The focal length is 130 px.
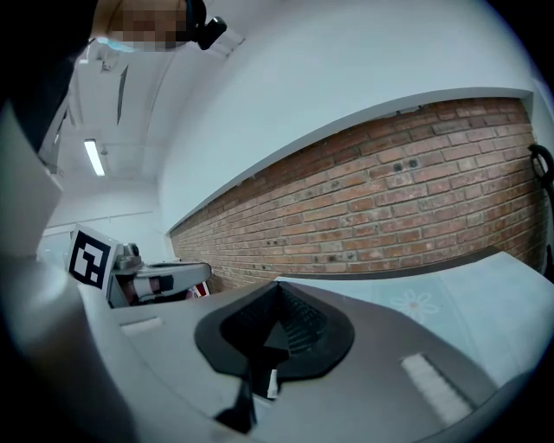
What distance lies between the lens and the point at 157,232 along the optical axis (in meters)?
2.729

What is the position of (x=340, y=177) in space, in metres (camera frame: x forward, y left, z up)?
(0.549, -0.284, 0.187)

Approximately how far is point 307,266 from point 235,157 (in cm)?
77.1

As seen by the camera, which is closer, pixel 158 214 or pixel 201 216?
pixel 201 216

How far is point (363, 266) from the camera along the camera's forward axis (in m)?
0.532

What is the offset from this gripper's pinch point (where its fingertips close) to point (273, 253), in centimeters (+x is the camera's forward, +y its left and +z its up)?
(73.6, 2.7, -17.3)

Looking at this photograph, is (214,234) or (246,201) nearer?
(246,201)

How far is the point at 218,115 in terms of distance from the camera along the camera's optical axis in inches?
31.92

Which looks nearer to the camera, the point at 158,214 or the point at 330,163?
the point at 330,163

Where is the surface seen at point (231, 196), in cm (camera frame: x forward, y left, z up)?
(101.7, 37.9, 17.8)

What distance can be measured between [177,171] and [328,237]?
197.7 cm

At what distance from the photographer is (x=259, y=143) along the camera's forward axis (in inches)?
24.35

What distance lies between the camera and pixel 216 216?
1196 mm

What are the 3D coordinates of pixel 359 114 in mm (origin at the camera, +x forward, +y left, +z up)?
(362, -303, 389)

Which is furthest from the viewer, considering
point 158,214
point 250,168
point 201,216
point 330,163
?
point 158,214

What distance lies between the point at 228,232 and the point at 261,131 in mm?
851

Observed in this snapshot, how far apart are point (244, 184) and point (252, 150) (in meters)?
0.305

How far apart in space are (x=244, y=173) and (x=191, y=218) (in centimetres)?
137.2

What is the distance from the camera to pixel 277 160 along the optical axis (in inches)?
26.20

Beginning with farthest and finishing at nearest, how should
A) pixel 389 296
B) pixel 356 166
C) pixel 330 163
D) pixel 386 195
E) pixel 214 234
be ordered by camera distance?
pixel 214 234, pixel 330 163, pixel 356 166, pixel 386 195, pixel 389 296

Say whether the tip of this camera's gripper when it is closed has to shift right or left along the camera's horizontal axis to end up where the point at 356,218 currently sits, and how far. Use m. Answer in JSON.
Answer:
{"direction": "right", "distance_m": 0.356}

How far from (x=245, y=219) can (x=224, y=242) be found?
411 mm

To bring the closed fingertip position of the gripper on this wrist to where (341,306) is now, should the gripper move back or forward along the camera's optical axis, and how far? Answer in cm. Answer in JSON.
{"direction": "back", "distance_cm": 4.2}

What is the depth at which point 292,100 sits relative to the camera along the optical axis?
477mm

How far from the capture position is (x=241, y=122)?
67.6 centimetres

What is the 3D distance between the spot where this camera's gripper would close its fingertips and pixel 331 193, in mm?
570

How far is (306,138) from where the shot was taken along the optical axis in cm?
50.7
